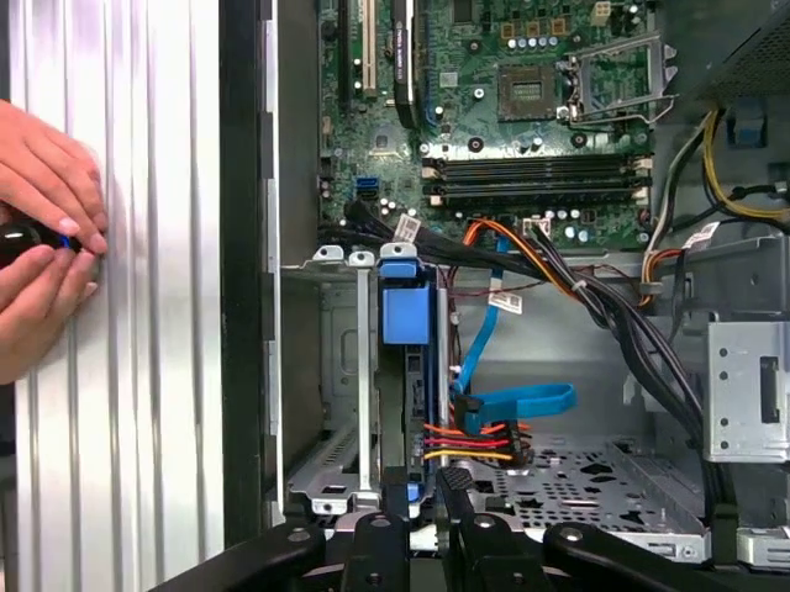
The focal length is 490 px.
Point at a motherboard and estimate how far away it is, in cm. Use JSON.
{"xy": [509, 111], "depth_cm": 36.5}
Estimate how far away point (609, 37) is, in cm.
35.7
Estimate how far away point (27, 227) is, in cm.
38.5
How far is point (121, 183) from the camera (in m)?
0.428
